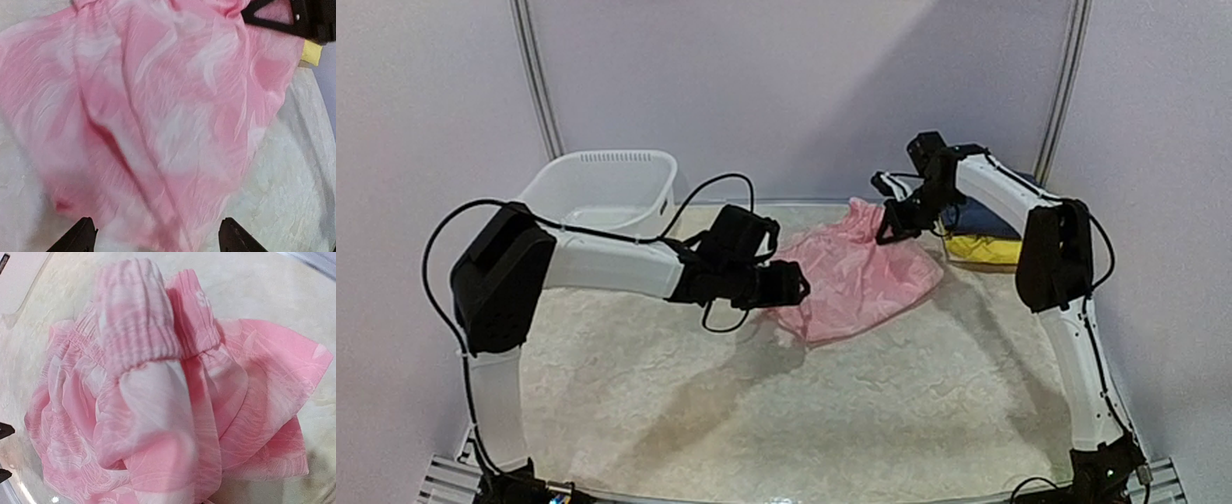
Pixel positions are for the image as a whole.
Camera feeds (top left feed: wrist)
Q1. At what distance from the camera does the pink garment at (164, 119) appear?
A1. 159 mm

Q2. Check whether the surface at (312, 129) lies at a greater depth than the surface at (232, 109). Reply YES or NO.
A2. YES

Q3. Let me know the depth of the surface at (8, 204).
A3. 115 mm

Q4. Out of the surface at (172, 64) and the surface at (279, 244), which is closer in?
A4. the surface at (172, 64)

